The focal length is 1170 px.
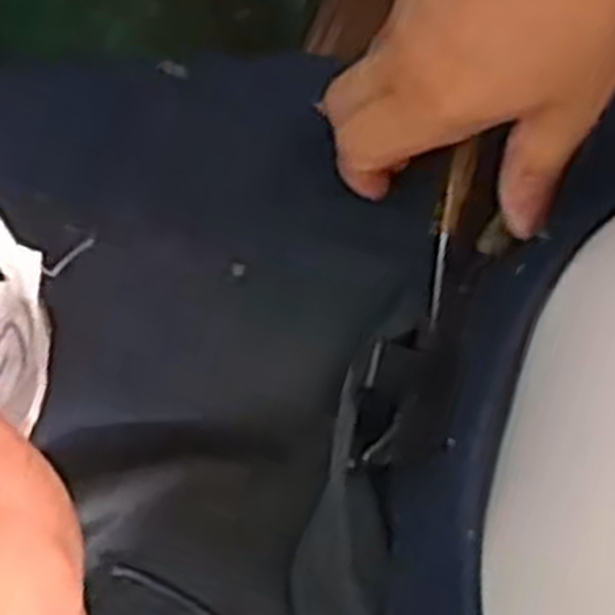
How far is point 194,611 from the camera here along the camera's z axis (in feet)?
1.55

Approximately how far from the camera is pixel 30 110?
490 millimetres

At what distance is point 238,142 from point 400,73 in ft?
0.29

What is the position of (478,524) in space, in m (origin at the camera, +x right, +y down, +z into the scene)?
(0.054, 0.069, 0.393)

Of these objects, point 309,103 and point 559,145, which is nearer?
point 559,145

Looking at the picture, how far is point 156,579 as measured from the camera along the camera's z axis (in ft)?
1.58

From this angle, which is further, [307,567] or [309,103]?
[309,103]

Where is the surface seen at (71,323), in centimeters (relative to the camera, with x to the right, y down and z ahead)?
(-9.6, 0.7, 47.1)

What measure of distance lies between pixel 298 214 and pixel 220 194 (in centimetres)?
3.3

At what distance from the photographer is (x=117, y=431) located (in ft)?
1.60

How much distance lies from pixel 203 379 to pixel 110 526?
7.4cm

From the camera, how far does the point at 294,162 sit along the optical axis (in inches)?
19.44

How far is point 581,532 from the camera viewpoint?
35.9cm

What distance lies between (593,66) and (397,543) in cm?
18.7

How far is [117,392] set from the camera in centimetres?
47.9

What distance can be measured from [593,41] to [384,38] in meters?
0.08

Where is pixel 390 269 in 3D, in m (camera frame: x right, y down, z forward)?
(0.033, -0.016, 0.479)

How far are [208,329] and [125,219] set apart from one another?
0.06 metres

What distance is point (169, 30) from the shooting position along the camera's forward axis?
103.4 centimetres

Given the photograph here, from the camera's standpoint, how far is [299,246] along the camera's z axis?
1.588 ft
